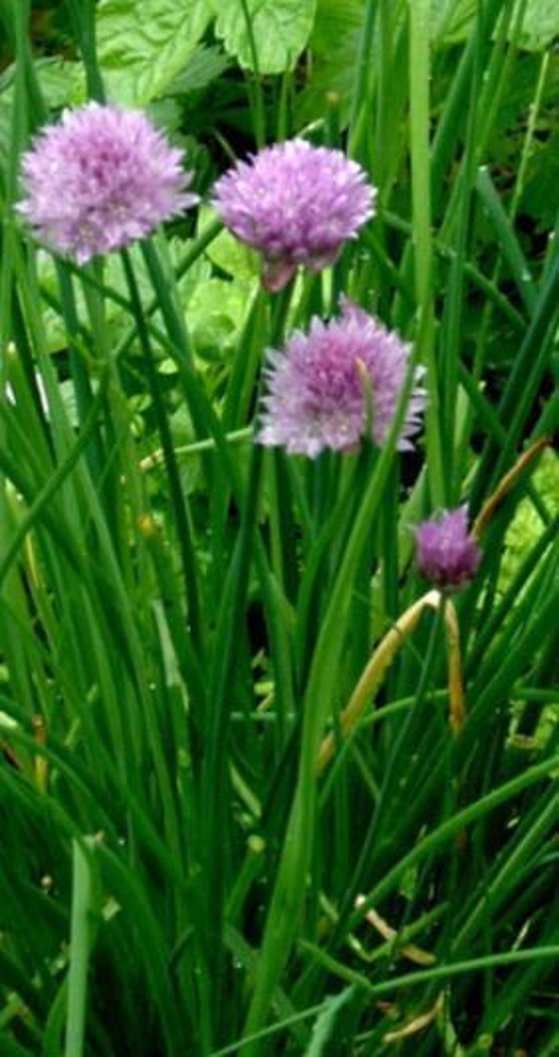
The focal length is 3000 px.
- Tell me how far into the scene the chive flower globe @ (x=100, y=181) sits, measured from the camera. In millimetres, please.
- Approximately 561 mm
- The chive flower globe @ (x=100, y=181) width, in millimetres?
- Approximately 32 mm
